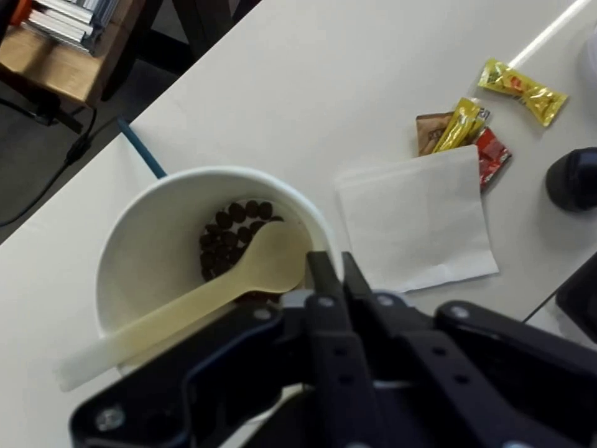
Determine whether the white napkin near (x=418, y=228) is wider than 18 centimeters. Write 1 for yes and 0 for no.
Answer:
0
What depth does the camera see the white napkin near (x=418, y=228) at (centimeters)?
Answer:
41.8 centimeters
